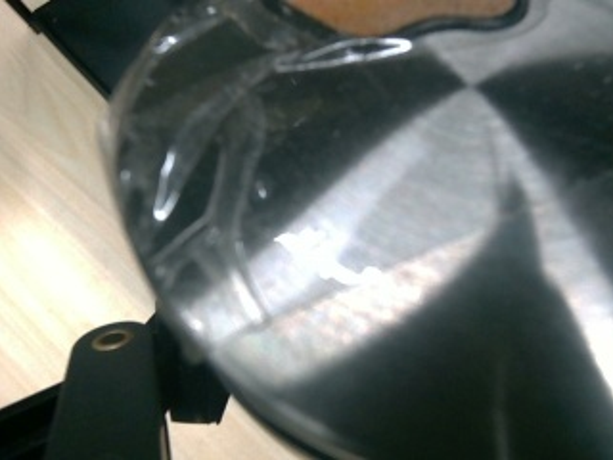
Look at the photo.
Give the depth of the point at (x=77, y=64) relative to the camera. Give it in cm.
27.2
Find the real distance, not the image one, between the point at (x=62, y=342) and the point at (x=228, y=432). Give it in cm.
11.2
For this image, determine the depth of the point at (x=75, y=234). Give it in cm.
26.2
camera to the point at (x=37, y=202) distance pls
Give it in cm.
26.4
